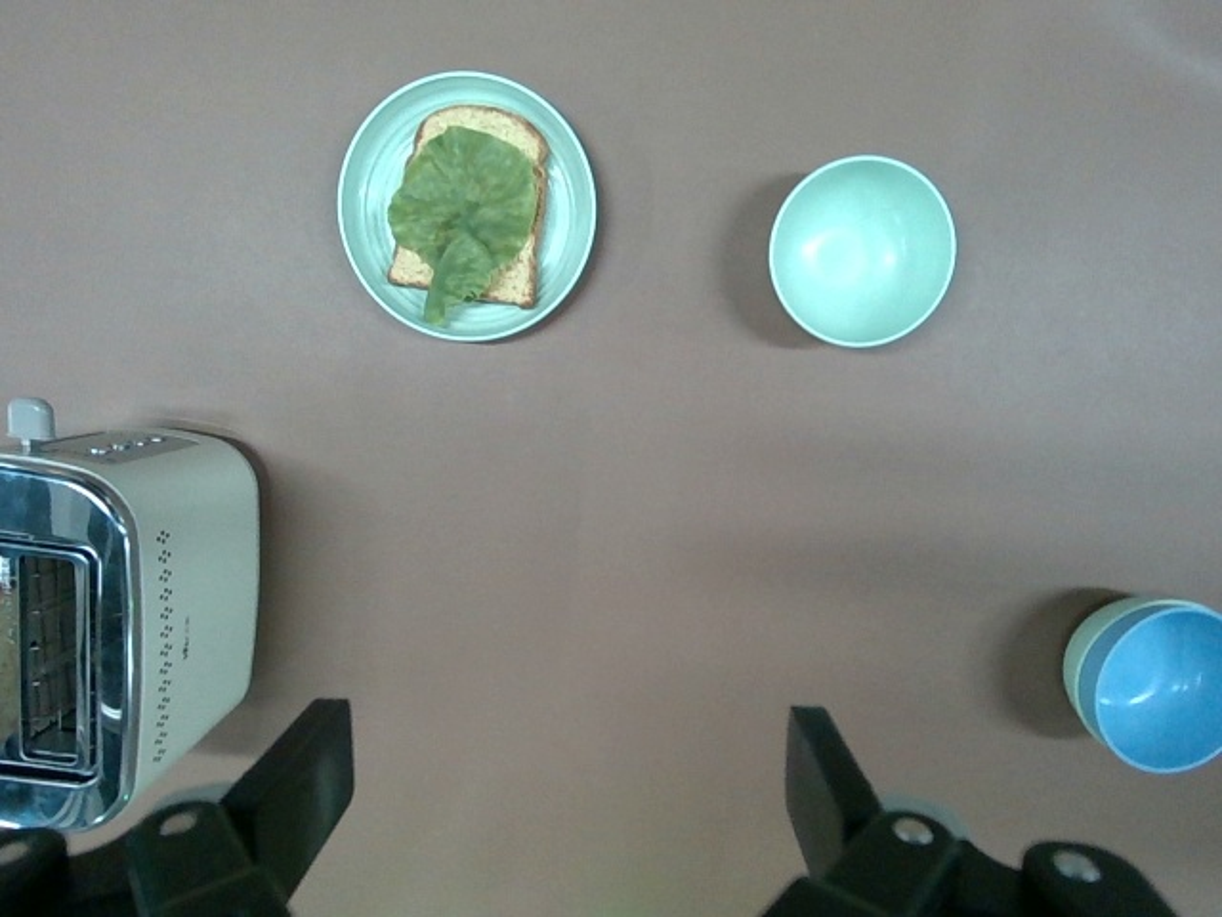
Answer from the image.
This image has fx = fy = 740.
The bowl at <863, 230> is approximately 134 mm in width.
The bowl at <863, 230> appears at a camera distance of 572 mm.
